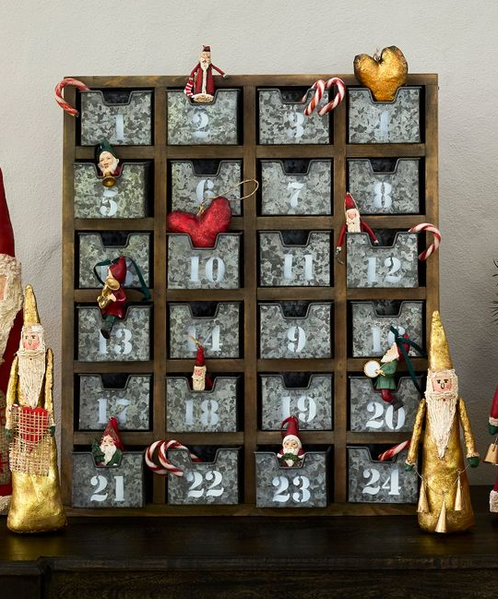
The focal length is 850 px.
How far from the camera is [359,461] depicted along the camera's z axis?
131 centimetres

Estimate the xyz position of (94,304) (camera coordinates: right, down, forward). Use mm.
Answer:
(-241, 7, 1319)

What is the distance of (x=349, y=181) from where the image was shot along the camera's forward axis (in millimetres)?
1317

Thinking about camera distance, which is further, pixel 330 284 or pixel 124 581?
pixel 330 284

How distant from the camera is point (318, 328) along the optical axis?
4.30 ft

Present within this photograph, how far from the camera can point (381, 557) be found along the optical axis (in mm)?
1059

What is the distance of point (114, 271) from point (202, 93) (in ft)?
1.01

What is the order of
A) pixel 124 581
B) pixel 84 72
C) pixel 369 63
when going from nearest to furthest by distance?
pixel 124 581 → pixel 369 63 → pixel 84 72

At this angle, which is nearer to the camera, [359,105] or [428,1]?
[359,105]

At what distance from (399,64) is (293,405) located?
0.55 metres

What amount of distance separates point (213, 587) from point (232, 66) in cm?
95

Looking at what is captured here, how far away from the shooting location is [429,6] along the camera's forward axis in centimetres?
157

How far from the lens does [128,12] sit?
158 cm

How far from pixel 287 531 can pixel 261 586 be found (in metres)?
0.16

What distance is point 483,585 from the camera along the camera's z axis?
1062mm

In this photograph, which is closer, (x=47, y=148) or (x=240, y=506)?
(x=240, y=506)

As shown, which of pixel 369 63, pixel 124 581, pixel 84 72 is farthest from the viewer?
pixel 84 72

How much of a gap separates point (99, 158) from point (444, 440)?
0.67 metres

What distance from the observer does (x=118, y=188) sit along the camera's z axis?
132 cm

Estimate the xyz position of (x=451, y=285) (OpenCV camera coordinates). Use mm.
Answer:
(375, -26, 1570)

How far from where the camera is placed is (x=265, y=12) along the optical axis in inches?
62.2

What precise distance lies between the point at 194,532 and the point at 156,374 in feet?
0.82

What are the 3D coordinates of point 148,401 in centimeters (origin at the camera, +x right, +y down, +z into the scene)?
(-16, 16, 132)
